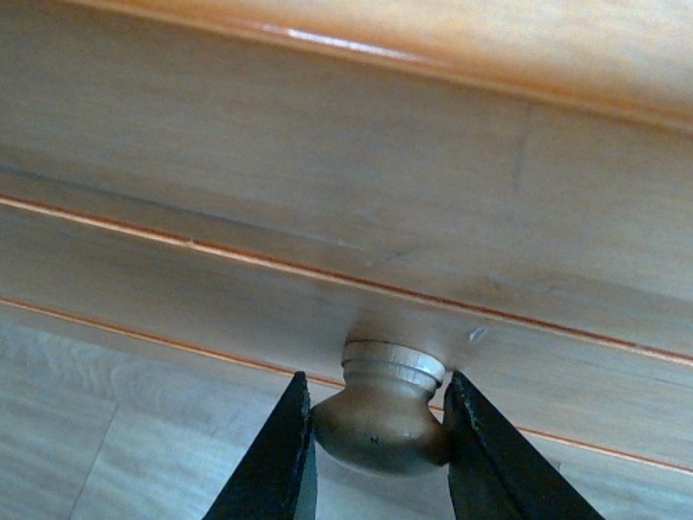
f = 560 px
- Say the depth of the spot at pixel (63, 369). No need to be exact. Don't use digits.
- forty-one centimetres
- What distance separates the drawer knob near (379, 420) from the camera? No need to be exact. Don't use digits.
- eight centimetres
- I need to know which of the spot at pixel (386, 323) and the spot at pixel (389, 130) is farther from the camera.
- the spot at pixel (386, 323)
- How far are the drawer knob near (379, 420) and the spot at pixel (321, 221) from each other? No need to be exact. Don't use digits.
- three centimetres
